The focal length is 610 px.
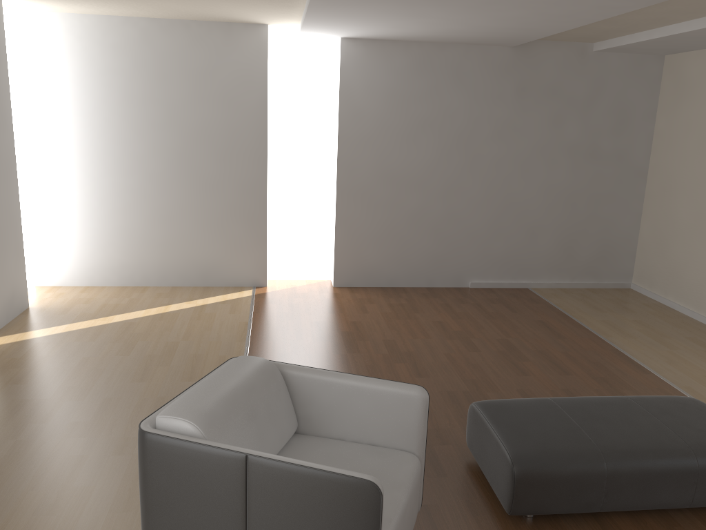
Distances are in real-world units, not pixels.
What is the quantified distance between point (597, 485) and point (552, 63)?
478cm

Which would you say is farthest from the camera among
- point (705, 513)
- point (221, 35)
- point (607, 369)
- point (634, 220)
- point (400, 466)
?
point (634, 220)

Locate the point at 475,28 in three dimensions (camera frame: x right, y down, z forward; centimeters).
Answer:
(102, -196, 508)

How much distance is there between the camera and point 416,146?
6273mm

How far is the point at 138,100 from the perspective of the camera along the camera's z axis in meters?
5.84

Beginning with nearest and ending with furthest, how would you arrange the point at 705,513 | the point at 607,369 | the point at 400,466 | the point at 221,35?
the point at 400,466 → the point at 705,513 → the point at 607,369 → the point at 221,35

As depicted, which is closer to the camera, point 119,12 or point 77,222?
point 119,12

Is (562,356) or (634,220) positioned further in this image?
(634,220)

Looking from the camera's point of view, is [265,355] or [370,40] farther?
[370,40]

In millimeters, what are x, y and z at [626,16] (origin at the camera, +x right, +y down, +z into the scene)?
(2126, -1928, 4756)

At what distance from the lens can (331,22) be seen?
5045 mm

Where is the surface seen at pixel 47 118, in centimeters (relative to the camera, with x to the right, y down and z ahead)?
(-289, -138, 578)

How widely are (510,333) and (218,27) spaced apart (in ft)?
12.8

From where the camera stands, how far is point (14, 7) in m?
5.39

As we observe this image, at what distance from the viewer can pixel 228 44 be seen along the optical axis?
5.83 meters

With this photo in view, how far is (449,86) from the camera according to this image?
617 centimetres

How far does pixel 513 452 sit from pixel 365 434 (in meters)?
0.67

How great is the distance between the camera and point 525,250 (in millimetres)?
6686

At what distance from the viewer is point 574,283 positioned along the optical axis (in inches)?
269

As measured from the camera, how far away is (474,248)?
6.61m

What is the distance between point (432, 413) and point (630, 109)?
14.6ft

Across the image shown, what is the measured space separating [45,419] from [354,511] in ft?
7.79

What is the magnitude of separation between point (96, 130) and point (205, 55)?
4.15 feet
